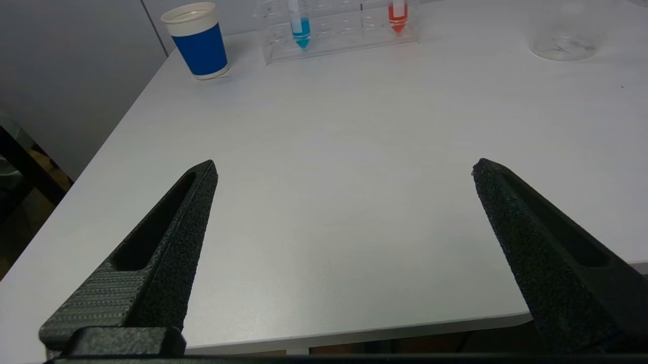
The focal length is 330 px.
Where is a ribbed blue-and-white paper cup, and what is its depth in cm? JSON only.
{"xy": [190, 20], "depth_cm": 44.5}
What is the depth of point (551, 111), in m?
0.33
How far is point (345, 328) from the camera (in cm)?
20.6
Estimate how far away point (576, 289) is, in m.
0.07
